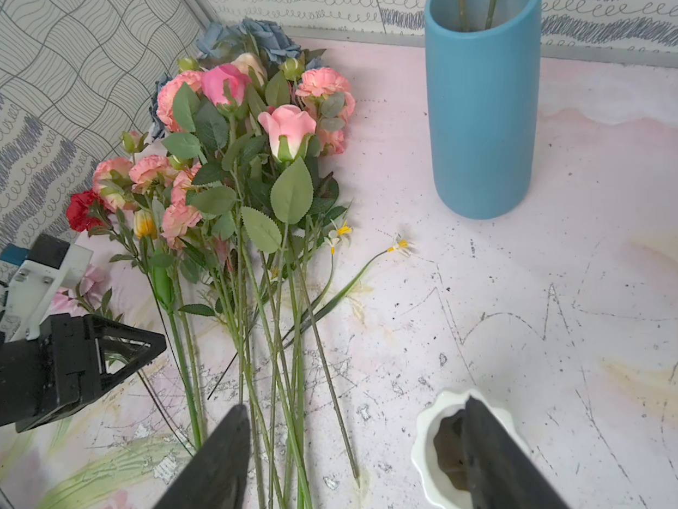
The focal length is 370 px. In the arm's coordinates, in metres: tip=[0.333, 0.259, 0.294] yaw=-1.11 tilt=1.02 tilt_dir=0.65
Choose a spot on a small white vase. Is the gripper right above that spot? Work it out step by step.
Small white vase: pixel (445, 496)
Spot straight below the gripper: (413, 433)
Gap right in the picture ≈ 0.012 m
Gap up in the picture ≈ -0.023 m
Picture right, in the arm's axes = (cos(yaw), sin(yaw)) = (cos(-1.11), sin(-1.11)) = (0.445, -0.896)
Picture up, in the arm's axes = (-sin(yaw), cos(yaw)) = (0.896, 0.445)
Move = gap right · picture right + gap up · picture up = 0.012 · (0.445, -0.896) + (-0.023) · (0.896, 0.445) = (-0.015, -0.021) m
New position = tip + move = (0.333, 0.259) + (-0.015, -0.021) = (0.318, 0.238) m
Distance to move = √((-0.015)² + (-0.021)²) = 0.026 m
Lined up (within 0.02 m)? 0.026 ≥ 0.02, so no
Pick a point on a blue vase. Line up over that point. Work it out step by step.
Blue vase: pixel (482, 66)
Spot straight below the gripper: (413, 433)
Gap right in the picture ≈ 0.062 m
Gap up in the picture ≈ 0.190 m
Picture right, in the arm's axes = (cos(yaw), sin(yaw)) = (cos(-1.11), sin(-1.11)) = (0.445, -0.896)
Picture up, in the arm's axes = (-sin(yaw), cos(yaw)) = (0.896, 0.445)
Move = gap right · picture right + gap up · picture up = 0.062 · (0.445, -0.896) + 0.190 · (0.896, 0.445) = (0.198, 0.029) m
New position = tip + move = (0.333, 0.259) + (0.198, 0.029) = (0.531, 0.288) m
Distance to move = √(0.198² + 0.029²) = 0.200 m
Lined up before the move (within 0.02 m)? 0.200 ≥ 0.02, so no
